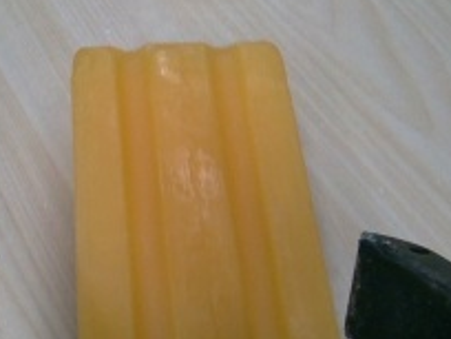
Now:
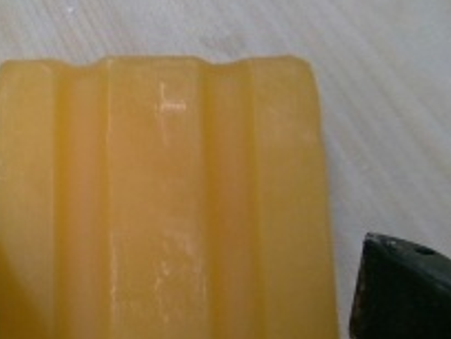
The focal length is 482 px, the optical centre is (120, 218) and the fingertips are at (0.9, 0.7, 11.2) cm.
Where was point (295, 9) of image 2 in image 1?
[263, 28]
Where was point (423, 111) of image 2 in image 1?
[357, 89]
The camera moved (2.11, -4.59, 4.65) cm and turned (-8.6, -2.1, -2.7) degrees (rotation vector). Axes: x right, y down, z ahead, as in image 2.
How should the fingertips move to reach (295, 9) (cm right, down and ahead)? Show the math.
In image 1: (263, 28)
Lens distortion: small
With the camera's turn undone = (263, 28) rotated by (8.6, 2.1, 2.7) degrees = (305, -56)
Shift in y = -56 − 9 = -65 px
Pixels from centre = -56 − 218 = -274 px
Depth = (focal length × move down − pixels from centre × move ahead) ÷ shift = (482 × (-4.59) − (-274) × 4.65) ÷ (-65) = (-2212.38 − (-1274.1)) ÷ (-65) = -938.28 ÷ (-65) = 14.4 cm
Right of the camera = (x − centre x) × depth ÷ focal length = (295 − 120) × 14.4 ÷ 482 = 5.2 cm
Down from the camera = (y − centre y) × depth ÷ focal length = (9 − 218) × 14.4 ÷ 482 = -6.2 cm
From the fingertips = (right, down, depth) − fingertips = (5.2, -6.2, 14.4) − (0.9, 0.7, 11.2) = (4.3, -6.9, 3.2) cm
Between the fingers? no
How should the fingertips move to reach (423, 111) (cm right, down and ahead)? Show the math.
In image 1: (357, 89)
Lens distortion: small
With the camera's turn undone = (357, 89) rotated by (8.6, 2.1, 2.7) degrees = (401, 17)
Shift in y = 17 − 111 = -94 px
Pixels from centre = 17 − 218 = -201 px
Depth = (focal length × move down − pixels from centre × move ahead) ÷ shift = (482 × (-4.59) − (-201) × 4.65) ÷ (-94) = (-2212.38 − (-934.65)) ÷ (-94) = -1277.73 ÷ (-94) = 13.6 cm
Right of the camera = (x − centre x) × depth ÷ focal length = (423 − 120) × 13.6 ÷ 482 = 8.5 cm
Down from the camera = (y − centre y) × depth ÷ focal length = (111 − 218) × 13.6 ÷ 482 = -3.0 cm
From the fingertips = (right, down, depth) − fingertips = (8.5, -3.0, 13.6) − (0.9, 0.7, 11.2) = (7.6, -3.7, 2.4) cm
Between the fingers? no
